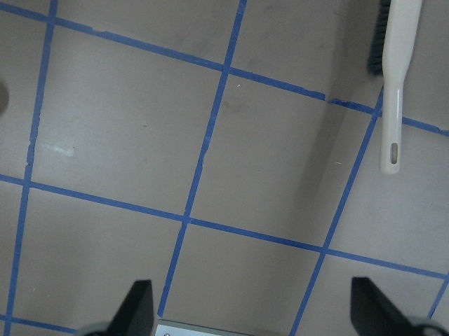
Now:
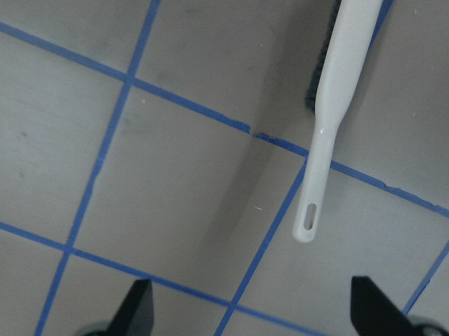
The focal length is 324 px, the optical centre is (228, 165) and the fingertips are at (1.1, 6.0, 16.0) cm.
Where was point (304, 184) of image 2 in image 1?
[385, 128]
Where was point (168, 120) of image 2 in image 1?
[259, 98]
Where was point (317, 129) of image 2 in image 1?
[387, 83]
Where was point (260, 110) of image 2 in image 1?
[332, 80]
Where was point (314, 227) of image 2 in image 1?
[398, 162]
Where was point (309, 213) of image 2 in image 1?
[393, 151]
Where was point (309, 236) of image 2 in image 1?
[396, 168]
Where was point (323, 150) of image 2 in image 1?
[395, 100]
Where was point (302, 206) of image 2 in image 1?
[386, 146]
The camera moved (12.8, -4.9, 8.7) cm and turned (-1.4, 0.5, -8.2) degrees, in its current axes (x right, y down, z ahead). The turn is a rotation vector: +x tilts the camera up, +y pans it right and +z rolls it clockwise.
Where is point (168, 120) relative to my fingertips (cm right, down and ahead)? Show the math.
In image 1: (259, 98)
Lens distortion: small
With the camera's turn undone = (259, 98) rotated by (1.4, -0.5, 8.2) degrees = (266, 95)
Disparity in x = 266 - 168 = 98 px
Pixels from centre = 266 - 228 = 38 px
Depth = (focal length × move right - pixels from centre × move ahead) / disparity = (324 × 12.8 - 38 × 8.7) / 98 = (4147.2 - 330.6) / 98 = 3816.6 / 98 = 38.9 cm
Right of the camera = (x - centre x) × depth / focal length = (168 - 228) × 38.9 / 324 = -7.2 cm
Down from the camera = (y - centre y) × depth / focal length = (120 - 165) × 38.9 / 324 = -5.4 cm
Offset = (right, down, depth) - fingertips = (-7.2, -5.4, 38.9) - (1.1, 6.0, 16.0) = (-8.3, -11.4, 22.9) cm
Between the fingers? no
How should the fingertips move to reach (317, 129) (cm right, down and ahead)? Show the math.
In image 1: (387, 83)
Lens distortion: small
With the camera's turn undone = (387, 83) rotated by (1.4, -0.5, 8.2) degrees = (395, 98)
Disparity in x = 395 - 317 = 78 px
Pixels from centre = 395 - 228 = 167 px
Depth = (focal length × move right - pixels from centre × move ahead) / disparity = (324 × 12.8 - 167 × 8.7) / 78 = (4147.2 - 1452.9) / 78 = 2694.3 / 78 = 34.5 cm
Right of the camera = (x - centre x) × depth / focal length = (317 - 228) × 34.5 / 324 = 9.5 cm
Down from the camera = (y - centre y) × depth / focal length = (129 - 165) × 34.5 / 324 = -3.8 cm
Offset = (right, down, depth) - fingertips = (9.5, -3.8, 34.5) - (1.1, 6.0, 16.0) = (8.4, -9.8, 18.5) cm
Between the fingers? no
